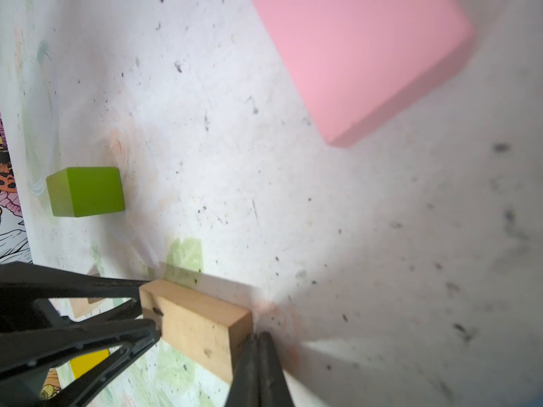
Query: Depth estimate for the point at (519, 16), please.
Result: Around 4.7 cm.
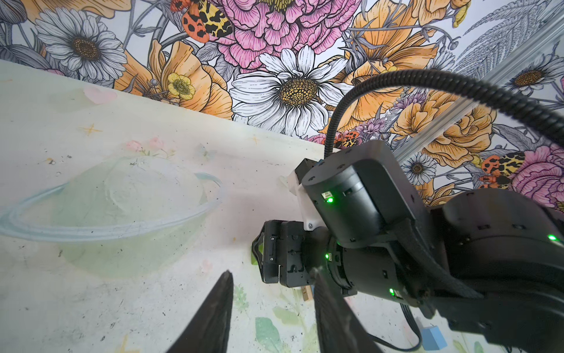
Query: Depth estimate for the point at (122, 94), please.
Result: Around 42.5 cm.
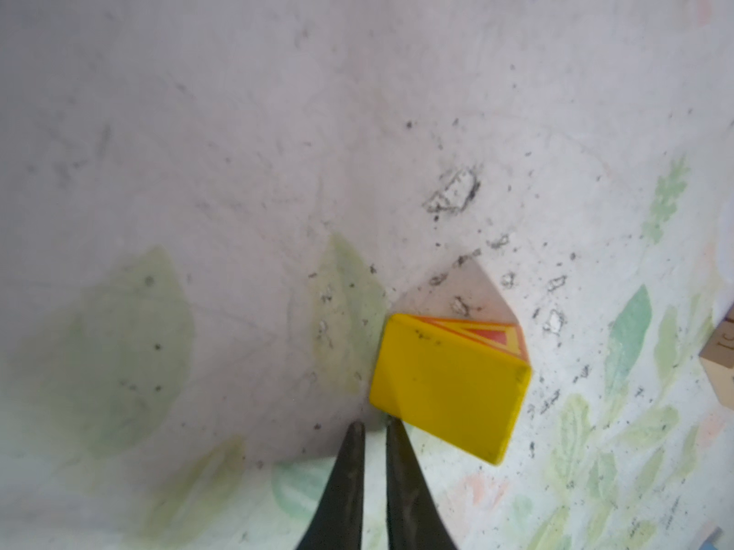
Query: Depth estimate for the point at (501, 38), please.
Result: Around 7.8 cm.
